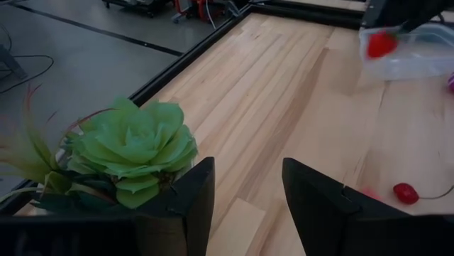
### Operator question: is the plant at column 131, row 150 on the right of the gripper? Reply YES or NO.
NO

